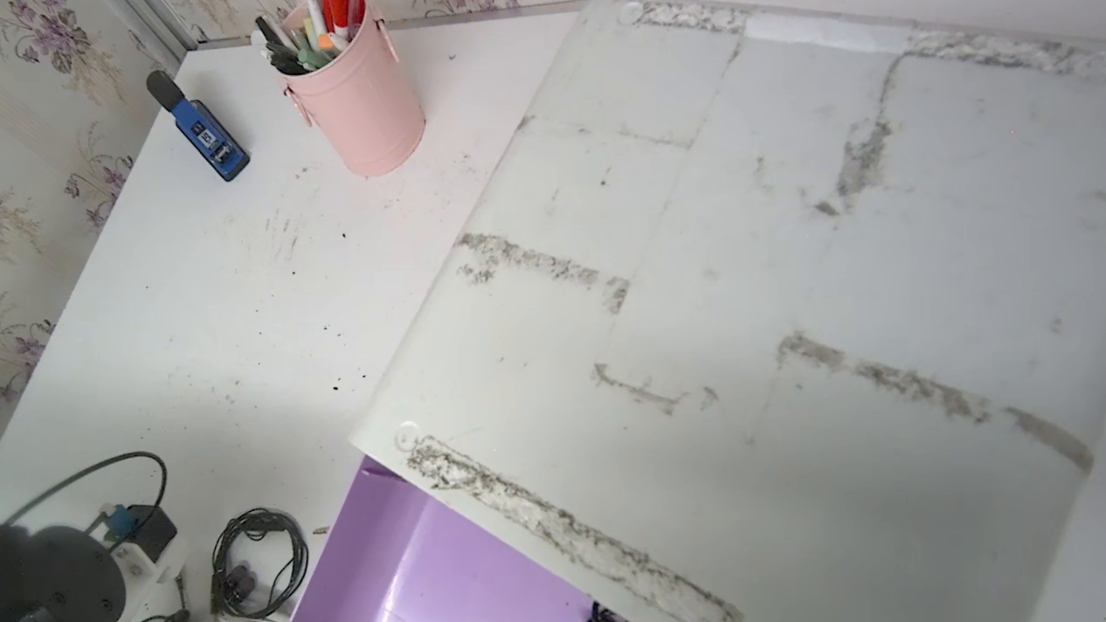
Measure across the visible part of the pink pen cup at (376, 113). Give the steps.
True size ~ 10.5 cm
Edges: (334, 58), (408, 155)
Size in the image = sqrt((408 - 334)**2 + (155 - 58)**2) = 122 px
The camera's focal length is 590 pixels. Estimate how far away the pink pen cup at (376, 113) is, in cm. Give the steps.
Distance = focal length * true size / size in the image = 590 * 10.5 / 122 = 50.8 cm
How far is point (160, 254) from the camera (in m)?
0.644
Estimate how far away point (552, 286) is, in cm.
19.5
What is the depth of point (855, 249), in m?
0.163
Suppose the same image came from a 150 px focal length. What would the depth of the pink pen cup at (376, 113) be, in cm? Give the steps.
Distance = focal length * true size / size in the image = 150 * 10.5 / 122 = 12.9 cm
